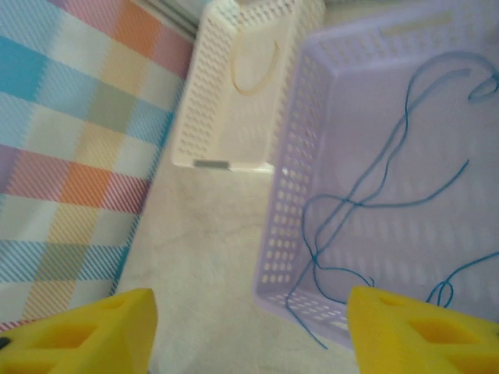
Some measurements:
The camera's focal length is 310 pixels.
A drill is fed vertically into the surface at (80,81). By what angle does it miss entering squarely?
89 deg

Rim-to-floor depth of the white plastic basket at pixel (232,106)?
8.1 centimeters

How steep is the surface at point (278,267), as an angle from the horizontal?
88 deg

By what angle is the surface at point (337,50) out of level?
87 deg

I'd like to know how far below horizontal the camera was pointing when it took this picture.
48 deg

